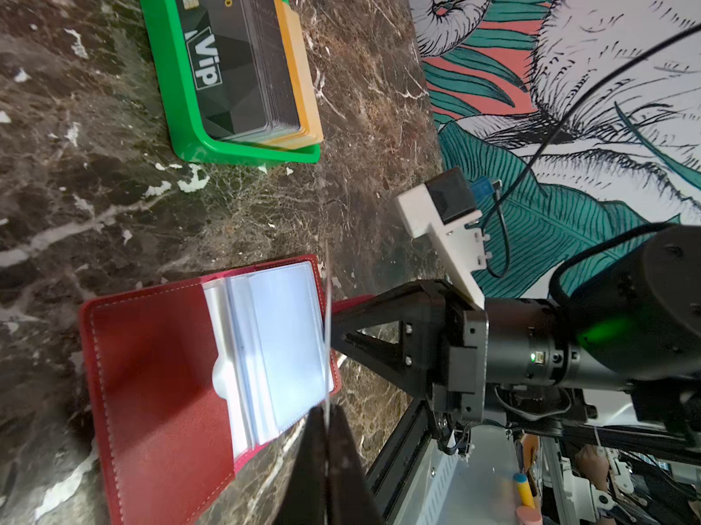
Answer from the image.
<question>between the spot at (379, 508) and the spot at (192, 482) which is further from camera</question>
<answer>Looking at the spot at (379, 508) and the spot at (192, 482), the one further back is the spot at (379, 508).</answer>
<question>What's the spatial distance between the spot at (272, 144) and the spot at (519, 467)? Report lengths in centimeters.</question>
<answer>The distance separating the spot at (272, 144) and the spot at (519, 467) is roughly 86 centimetres.</answer>
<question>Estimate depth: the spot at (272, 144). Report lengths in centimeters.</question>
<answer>In camera coordinates, the spot at (272, 144) has a depth of 18 centimetres.</answer>
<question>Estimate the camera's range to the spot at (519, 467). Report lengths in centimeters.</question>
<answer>In camera coordinates, the spot at (519, 467) has a depth of 72 centimetres.</answer>
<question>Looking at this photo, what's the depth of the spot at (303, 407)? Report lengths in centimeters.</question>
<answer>The camera is separated from the spot at (303, 407) by 21 centimetres.</answer>
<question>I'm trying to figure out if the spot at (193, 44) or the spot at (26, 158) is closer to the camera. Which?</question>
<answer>Looking at the spot at (193, 44) and the spot at (26, 158), what sits nearer the lens is the spot at (26, 158).</answer>
